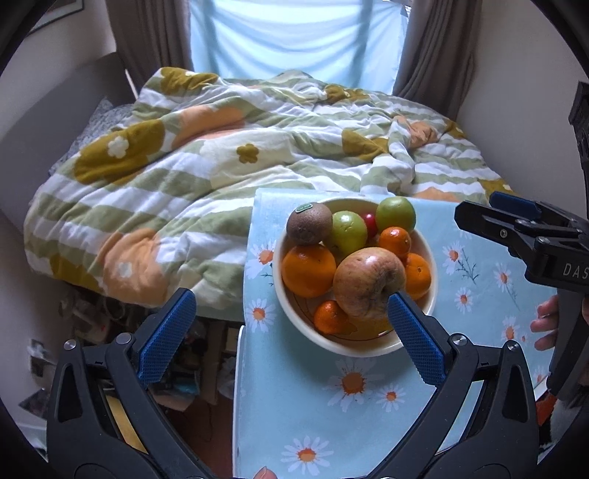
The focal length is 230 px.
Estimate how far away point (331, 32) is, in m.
0.97
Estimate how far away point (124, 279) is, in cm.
43.8
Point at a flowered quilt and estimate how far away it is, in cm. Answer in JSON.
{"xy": [148, 212], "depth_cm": 52.3}
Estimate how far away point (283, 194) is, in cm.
34.7
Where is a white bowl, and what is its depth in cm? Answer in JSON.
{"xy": [291, 303], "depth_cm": 22.4}
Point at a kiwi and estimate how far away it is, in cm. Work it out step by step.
Pixel: (309, 223)
Edges: (286, 223), (332, 223)
Span in pixels = 332 - 286 = 46 px
Real span ~ 4.6 cm
Distance = focal length * real span / span in pixels = 230 * 4.6 / 46 = 23.0 cm
